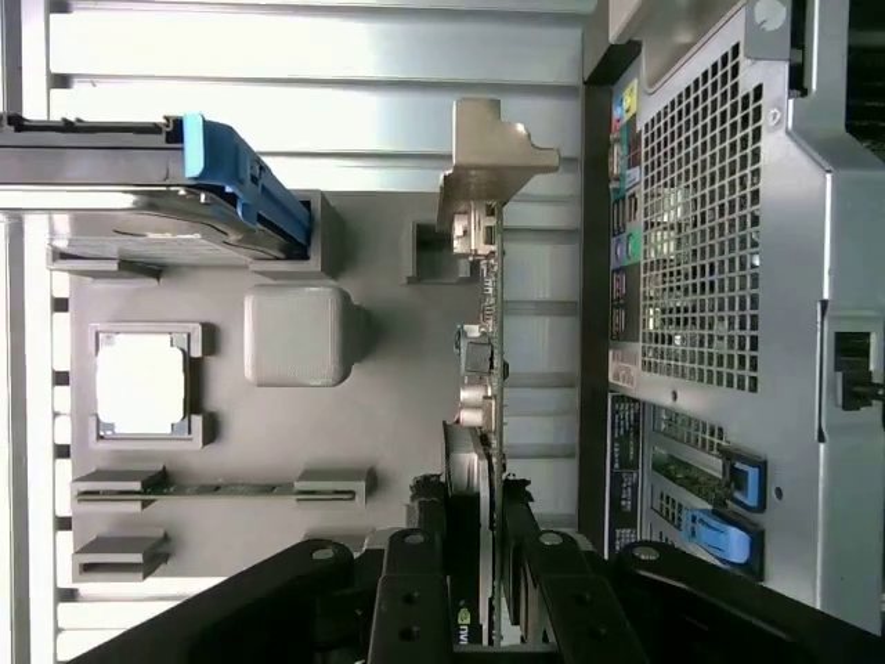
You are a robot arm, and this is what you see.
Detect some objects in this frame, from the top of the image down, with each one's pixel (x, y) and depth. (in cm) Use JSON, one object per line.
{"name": "gray component tray", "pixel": [328, 244], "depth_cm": 26.3}
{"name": "gray component tray", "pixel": [427, 256], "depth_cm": 27.1}
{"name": "gray component tray", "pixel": [93, 269], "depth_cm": 25.2}
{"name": "gray component tray", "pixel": [386, 417], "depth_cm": 29.4}
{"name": "gray component tray", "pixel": [194, 432], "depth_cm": 28.0}
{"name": "gray component tray", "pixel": [133, 479], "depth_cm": 27.2}
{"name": "gray component tray", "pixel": [361, 482], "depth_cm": 27.1}
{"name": "gray component tray", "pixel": [125, 558], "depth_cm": 26.9}

